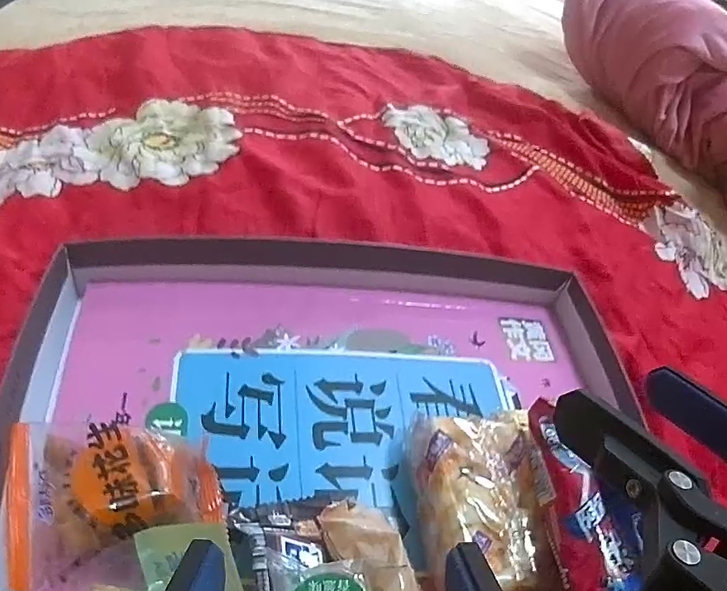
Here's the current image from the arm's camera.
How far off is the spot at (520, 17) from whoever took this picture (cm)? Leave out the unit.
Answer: 95.2
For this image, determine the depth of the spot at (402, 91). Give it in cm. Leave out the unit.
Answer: 47.6
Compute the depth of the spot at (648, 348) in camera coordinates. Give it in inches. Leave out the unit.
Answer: 12.4
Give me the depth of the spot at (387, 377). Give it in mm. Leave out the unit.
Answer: 250
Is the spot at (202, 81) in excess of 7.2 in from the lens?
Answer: yes
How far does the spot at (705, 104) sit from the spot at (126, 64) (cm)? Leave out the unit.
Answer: 69.3
